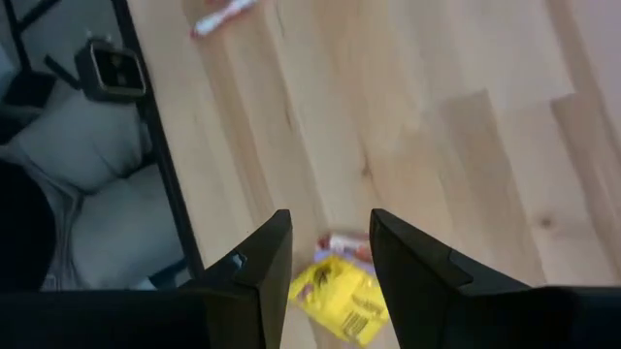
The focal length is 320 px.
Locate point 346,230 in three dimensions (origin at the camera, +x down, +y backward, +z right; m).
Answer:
(0.045, -0.250, 0.030)

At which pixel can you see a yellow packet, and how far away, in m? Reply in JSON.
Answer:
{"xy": [341, 297], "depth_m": 0.238}

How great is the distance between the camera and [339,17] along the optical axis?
0.24 meters

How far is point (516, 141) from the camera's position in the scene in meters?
0.20

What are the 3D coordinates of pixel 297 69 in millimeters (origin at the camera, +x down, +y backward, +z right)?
(-83, -253, -9)

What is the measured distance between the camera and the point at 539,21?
189 mm

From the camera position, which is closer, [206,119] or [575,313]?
[575,313]

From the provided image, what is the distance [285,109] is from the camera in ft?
0.85

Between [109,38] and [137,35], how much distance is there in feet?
0.10

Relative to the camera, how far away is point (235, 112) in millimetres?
279

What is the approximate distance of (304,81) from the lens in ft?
0.82

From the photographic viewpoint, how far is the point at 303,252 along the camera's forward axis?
26.6 cm

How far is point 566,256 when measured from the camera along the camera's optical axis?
19.5 centimetres

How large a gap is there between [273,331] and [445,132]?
18.7 centimetres

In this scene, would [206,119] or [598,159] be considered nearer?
[598,159]

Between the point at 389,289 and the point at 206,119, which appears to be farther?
the point at 206,119

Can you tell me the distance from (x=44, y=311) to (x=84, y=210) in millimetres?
457

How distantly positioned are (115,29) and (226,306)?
14.90 inches

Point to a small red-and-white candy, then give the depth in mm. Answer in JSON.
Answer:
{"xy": [344, 241], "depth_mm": 242}
